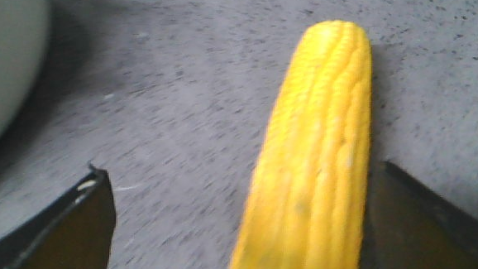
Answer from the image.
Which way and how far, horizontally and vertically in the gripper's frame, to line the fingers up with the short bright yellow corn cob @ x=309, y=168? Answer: right by 31 millimetres, then down by 23 millimetres
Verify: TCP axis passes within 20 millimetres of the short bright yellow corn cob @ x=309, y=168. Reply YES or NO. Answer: NO
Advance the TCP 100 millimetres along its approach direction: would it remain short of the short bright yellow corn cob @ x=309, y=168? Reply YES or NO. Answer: NO
